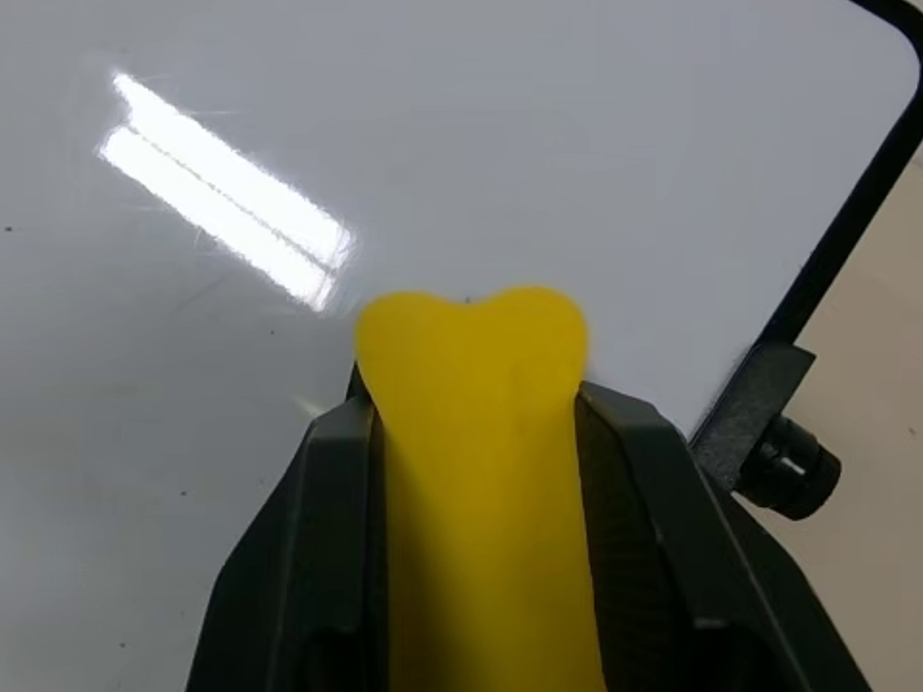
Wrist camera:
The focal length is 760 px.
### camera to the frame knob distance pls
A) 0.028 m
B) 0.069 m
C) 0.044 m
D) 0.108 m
D) 0.108 m

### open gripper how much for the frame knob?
0.013 m

